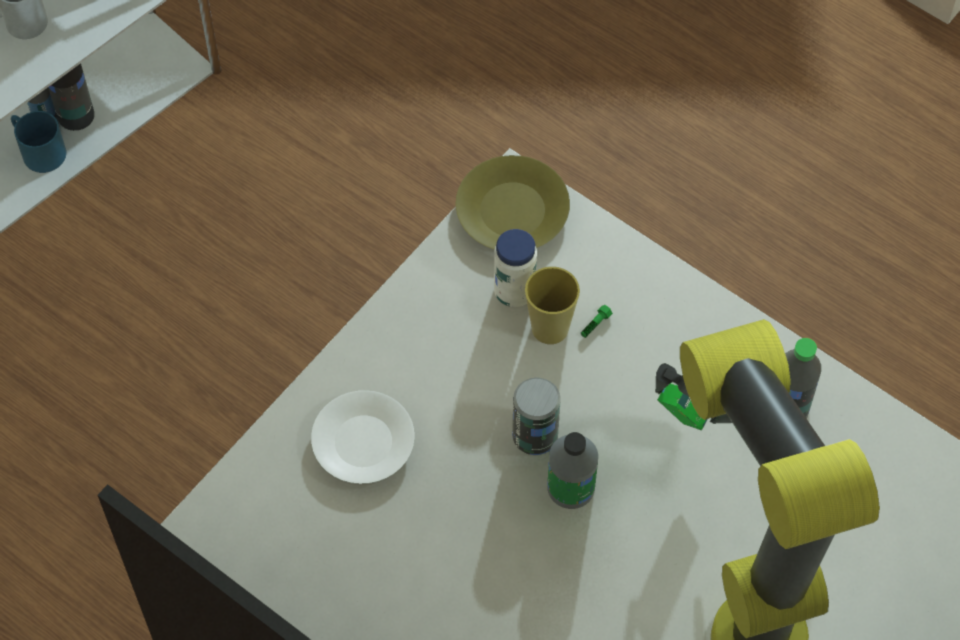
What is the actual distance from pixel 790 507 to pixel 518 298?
33.38 inches

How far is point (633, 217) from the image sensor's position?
14.072 ft

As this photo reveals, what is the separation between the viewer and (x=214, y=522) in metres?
2.999

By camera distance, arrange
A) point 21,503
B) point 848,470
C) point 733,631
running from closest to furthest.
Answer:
point 848,470, point 733,631, point 21,503

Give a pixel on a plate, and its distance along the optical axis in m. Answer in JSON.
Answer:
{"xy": [512, 200], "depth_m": 3.253}

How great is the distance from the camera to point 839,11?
4539mm

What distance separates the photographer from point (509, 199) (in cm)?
325.4

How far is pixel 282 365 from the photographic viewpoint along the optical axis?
4126mm

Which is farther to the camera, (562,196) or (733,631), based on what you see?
(562,196)

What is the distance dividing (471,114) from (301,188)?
15.34 inches

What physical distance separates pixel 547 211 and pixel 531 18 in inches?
54.12

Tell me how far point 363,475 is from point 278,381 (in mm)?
1118

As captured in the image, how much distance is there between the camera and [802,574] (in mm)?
2578

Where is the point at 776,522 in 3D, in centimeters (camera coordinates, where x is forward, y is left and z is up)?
(243.4, -33.9, -23.1)

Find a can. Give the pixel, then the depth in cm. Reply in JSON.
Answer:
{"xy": [535, 416], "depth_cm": 294.4}

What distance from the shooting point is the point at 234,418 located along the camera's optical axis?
4.070m

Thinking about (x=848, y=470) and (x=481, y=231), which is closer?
(x=848, y=470)

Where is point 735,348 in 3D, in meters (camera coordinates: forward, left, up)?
(2.597, -0.312, -0.035)

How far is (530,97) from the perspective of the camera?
443.2cm
